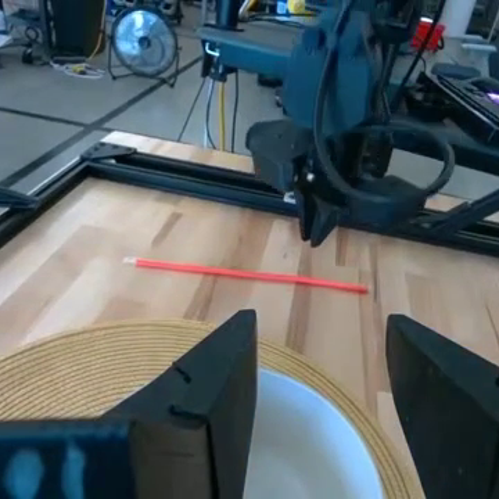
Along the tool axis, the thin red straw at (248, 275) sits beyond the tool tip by 364 mm.
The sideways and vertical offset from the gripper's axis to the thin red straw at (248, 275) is 54 mm to the left and 137 mm down.
